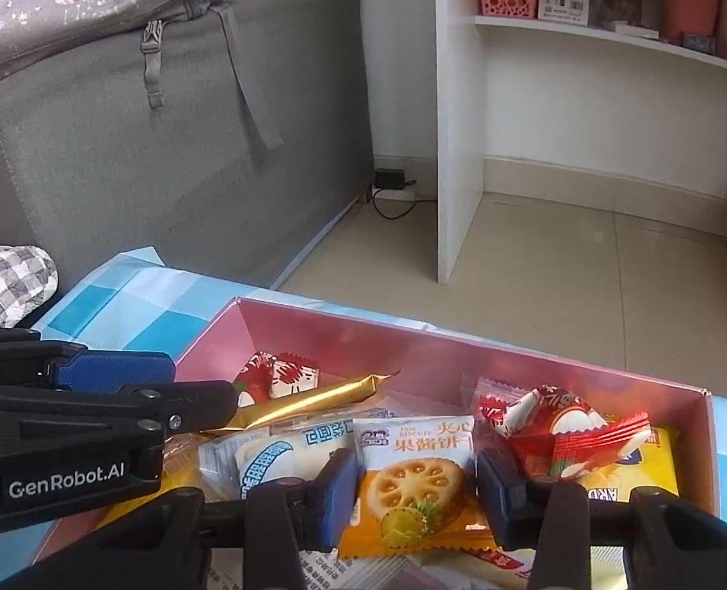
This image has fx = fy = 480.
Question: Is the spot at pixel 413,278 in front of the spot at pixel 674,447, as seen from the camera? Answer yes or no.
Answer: No.

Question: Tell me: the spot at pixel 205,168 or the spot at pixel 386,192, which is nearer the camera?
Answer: spot at pixel 205,168

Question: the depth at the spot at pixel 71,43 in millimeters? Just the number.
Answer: 382

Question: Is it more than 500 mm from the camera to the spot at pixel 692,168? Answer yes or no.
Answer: Yes.

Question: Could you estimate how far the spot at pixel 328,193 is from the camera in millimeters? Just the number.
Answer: 926

